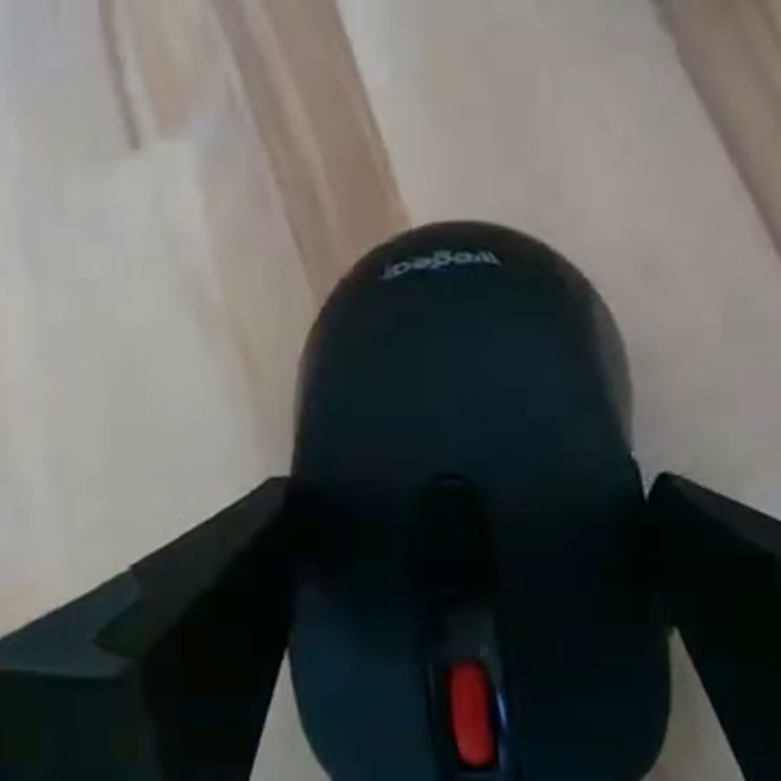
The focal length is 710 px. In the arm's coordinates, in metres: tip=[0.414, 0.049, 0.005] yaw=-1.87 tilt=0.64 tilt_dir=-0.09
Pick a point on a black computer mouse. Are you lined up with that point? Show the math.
Black computer mouse: at (467, 478)
Spot straight below the gripper: (481, 510)
Error right in the image ≈ -0.001 m
Error up in the image ≈ 0.002 m
Image right, in the arm's axes = (cos(yaw), sin(yaw)) = (cos(-1.87), sin(-1.87)) = (-0.295, -0.956)
Image up, in the arm's axes = (-sin(yaw), cos(yaw)) = (0.956, -0.295)
Move = error right × image right + error up × image up = -0.001 × (-0.295, -0.956) + 0.002 × (0.956, -0.295) = (0.002, 0.000) m
Target = tip + move = (0.414, 0.049) + (0.002, 0.000) = (0.416, 0.049) m
Distance to move = √(0.002² + 0.000²) = 0.002 m
Lined up (within 0.02 m)? 0.002 < 0.02, so yes
